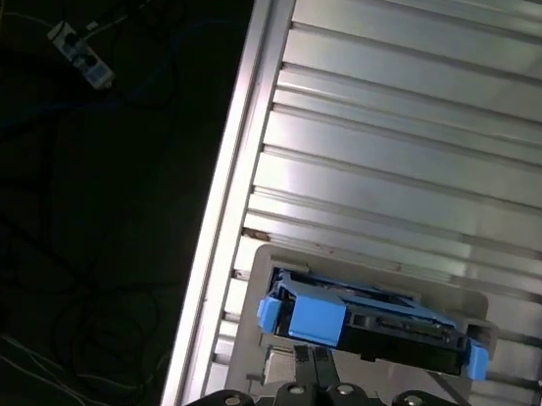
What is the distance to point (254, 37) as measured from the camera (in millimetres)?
364

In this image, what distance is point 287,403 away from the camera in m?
0.099

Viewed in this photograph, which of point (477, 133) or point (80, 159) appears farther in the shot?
point (80, 159)

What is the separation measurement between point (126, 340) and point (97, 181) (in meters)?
0.493

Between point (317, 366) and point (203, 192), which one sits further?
point (203, 192)

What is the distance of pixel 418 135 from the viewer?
35.7 centimetres

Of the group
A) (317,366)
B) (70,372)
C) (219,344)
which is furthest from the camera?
(70,372)

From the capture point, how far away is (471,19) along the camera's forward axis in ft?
1.185

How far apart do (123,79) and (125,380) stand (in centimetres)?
91.9

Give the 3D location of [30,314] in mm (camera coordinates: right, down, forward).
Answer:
(-729, 340, 1189)

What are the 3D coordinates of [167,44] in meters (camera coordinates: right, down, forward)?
(-0.320, -0.490, 1.222)

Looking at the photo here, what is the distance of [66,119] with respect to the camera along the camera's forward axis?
3.956 ft

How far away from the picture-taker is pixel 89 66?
3.944 feet

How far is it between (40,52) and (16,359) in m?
0.938

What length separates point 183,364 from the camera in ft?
1.150

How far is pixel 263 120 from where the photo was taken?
1.184 feet

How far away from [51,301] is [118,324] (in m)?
0.214

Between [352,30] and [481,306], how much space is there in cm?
28.3

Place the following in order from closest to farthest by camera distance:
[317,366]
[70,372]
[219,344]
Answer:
[317,366] < [219,344] < [70,372]

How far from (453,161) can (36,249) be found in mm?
1226

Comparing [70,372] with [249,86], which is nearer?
[249,86]

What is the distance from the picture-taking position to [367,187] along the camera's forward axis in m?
0.356

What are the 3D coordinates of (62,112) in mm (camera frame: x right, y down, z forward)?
(-636, -278, 1212)
